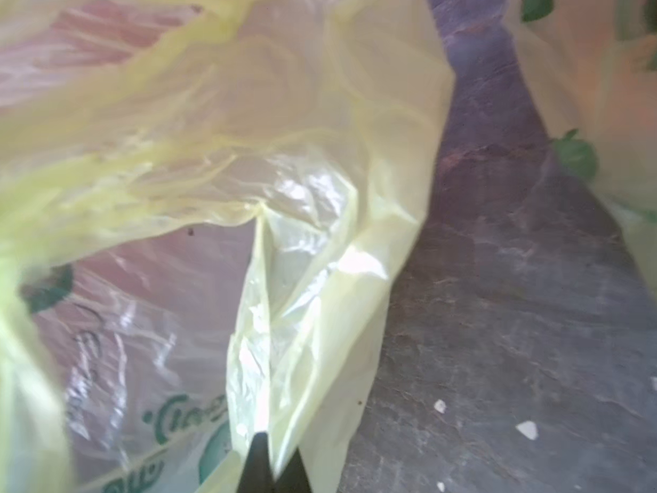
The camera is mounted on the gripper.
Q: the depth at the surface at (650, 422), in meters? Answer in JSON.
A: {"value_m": 0.190}
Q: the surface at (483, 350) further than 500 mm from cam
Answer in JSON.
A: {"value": false}
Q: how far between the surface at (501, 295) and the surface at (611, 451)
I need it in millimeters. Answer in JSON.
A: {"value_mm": 83}
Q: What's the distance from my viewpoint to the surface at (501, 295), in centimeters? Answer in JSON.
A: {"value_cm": 24.3}
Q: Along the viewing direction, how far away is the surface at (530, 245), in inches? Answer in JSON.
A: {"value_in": 9.4}
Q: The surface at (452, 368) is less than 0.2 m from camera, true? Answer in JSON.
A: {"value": false}
